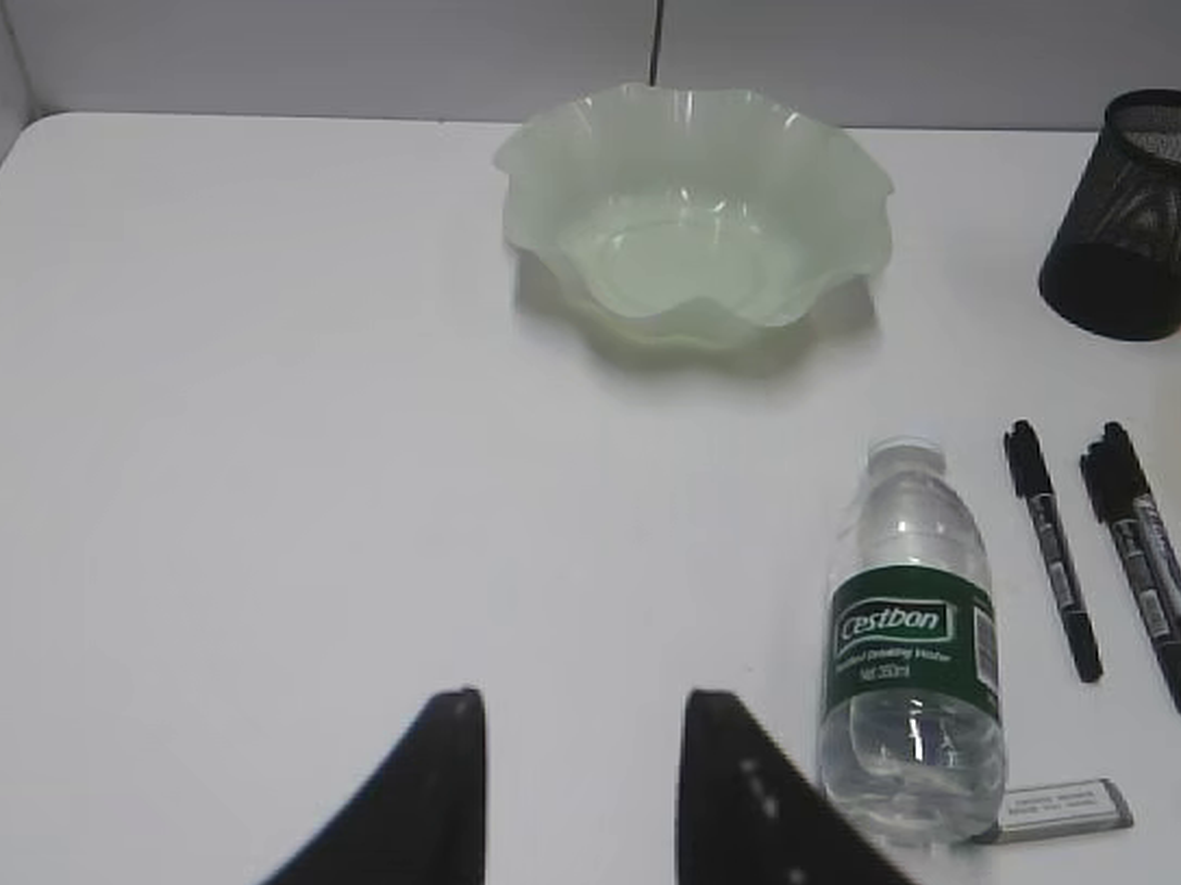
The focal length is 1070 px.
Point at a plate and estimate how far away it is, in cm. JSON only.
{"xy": [697, 207], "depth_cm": 64.3}
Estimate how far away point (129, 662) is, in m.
0.415
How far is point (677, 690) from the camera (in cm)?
41.2
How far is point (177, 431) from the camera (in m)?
0.505
